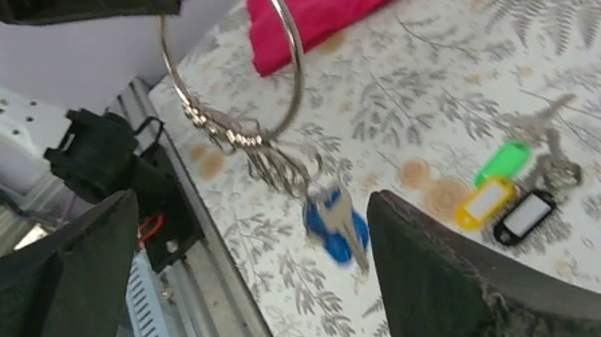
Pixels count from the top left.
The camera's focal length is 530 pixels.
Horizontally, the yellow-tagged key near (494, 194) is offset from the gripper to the right.
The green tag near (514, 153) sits 15.5 inches from the camera.
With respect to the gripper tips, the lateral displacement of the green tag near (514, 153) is 7.7 inches right.
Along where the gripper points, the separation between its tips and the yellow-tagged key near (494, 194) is 5.1 inches.
